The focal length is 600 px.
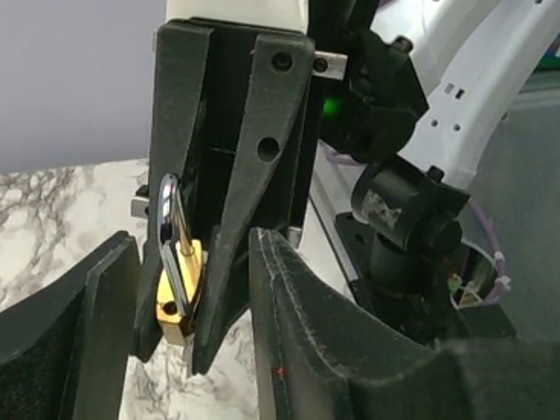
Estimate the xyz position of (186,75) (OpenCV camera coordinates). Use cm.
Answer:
(-3.5, -5.1, 22.3)

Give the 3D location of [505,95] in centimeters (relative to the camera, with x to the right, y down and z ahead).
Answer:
(17.3, -8.9, 47.2)

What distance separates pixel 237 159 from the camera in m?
0.218

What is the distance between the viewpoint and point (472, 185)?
0.720 m

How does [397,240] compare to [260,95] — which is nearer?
[260,95]

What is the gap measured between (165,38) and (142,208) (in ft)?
0.285

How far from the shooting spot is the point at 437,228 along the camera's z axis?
49.2cm

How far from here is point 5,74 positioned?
2.181 ft

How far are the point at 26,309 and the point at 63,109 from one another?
2.223 feet

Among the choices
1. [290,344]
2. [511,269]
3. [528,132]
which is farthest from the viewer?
[528,132]

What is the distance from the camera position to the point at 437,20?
0.372 meters

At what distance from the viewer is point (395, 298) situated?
1.882ft

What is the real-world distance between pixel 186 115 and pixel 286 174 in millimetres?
46

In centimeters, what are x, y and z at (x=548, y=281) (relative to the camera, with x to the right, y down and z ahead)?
(26.1, 6.9, 61.6)

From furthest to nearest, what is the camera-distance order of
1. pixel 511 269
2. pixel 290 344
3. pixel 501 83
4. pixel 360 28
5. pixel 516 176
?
pixel 516 176
pixel 511 269
pixel 501 83
pixel 360 28
pixel 290 344

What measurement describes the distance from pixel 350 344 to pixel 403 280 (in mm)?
493

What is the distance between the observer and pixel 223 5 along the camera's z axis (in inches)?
9.31

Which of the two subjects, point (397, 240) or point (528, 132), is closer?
point (397, 240)

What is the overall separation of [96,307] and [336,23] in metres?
0.244

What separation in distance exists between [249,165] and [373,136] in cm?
15.5

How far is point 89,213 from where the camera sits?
659mm

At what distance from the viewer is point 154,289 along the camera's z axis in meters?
0.202

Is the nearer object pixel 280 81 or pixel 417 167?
pixel 280 81
